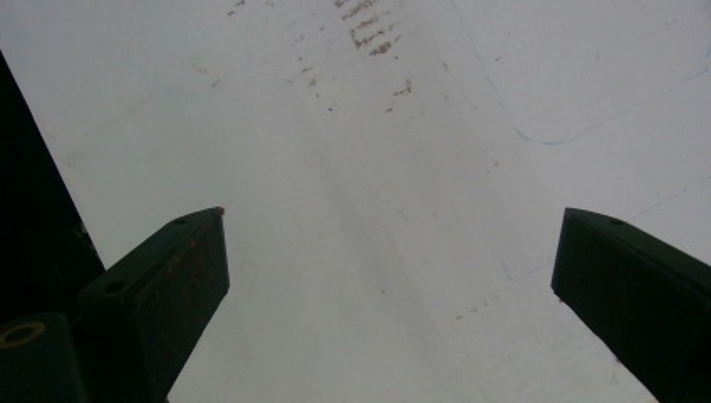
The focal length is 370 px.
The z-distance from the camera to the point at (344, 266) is 10.1 inches.
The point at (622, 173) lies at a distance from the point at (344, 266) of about 8.5 inches.
